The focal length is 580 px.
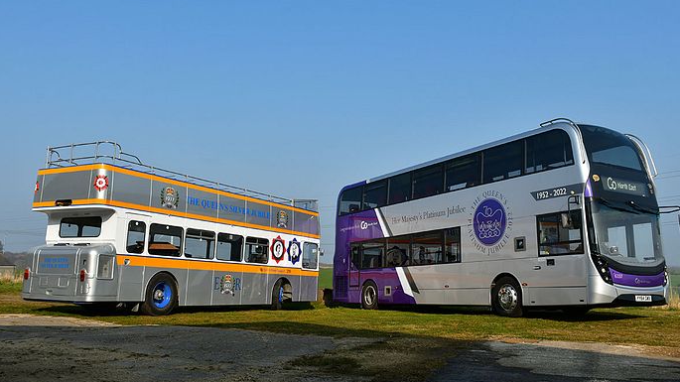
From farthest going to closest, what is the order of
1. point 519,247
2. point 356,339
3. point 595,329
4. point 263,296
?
point 263,296
point 519,247
point 595,329
point 356,339

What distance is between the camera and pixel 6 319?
11.2m

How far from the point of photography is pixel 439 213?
649 inches

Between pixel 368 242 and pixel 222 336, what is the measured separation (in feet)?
37.1

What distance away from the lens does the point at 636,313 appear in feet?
53.3

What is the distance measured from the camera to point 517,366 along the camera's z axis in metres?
6.25

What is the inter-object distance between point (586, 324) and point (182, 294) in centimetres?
971

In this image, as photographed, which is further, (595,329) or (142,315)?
(142,315)

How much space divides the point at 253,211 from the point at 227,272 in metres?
2.21

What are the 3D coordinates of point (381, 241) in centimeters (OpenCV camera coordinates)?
(137, 166, 1886)

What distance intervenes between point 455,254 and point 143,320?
8.23 metres

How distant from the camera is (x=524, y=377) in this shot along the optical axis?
218 inches

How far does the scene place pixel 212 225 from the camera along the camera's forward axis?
1612cm

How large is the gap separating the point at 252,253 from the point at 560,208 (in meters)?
9.07

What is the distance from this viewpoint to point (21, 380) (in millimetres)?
4832

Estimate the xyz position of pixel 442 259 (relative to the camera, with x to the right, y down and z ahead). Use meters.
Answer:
(2.91, 1.95, 16.36)

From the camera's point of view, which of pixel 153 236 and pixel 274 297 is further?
pixel 274 297

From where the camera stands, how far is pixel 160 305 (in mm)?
14320

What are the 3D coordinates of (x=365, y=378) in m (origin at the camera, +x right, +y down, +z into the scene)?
(0.24, 1.75, 5.38)

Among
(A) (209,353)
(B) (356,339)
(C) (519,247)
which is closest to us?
(A) (209,353)

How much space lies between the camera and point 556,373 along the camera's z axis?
5.76 m

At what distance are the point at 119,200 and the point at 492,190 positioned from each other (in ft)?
29.9

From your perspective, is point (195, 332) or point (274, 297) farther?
point (274, 297)
